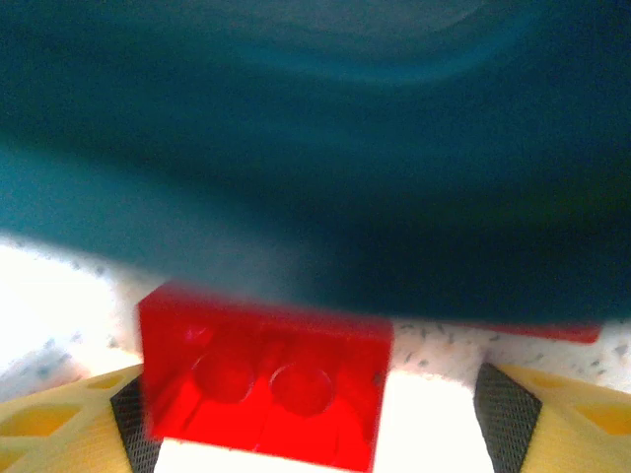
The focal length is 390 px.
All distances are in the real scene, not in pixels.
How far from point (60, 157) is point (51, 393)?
0.176 ft

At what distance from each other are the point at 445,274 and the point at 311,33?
0.189 ft

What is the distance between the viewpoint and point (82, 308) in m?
0.103

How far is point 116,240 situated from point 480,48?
9.2cm

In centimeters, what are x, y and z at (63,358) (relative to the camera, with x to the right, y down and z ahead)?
(-7.3, 3.4, 10.9)

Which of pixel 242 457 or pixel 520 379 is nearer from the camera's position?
pixel 520 379

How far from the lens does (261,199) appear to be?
3.43 inches

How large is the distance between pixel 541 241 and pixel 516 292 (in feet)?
0.040

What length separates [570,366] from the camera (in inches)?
3.44

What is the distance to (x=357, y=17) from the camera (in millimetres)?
72

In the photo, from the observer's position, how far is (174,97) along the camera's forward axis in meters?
0.083

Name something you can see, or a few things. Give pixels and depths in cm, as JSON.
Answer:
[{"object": "dark teal tray", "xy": [315, 148], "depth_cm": 8.2}, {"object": "red lego", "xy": [266, 382], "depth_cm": 7.5}]

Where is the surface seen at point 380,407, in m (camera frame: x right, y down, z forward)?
(0.012, 0.031, 0.072)

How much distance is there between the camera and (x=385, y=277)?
8.8 centimetres

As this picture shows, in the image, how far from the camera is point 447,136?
0.259ft

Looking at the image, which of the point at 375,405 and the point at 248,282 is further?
the point at 248,282

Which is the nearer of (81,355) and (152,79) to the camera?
(152,79)

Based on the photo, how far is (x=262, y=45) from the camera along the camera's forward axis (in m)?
0.077
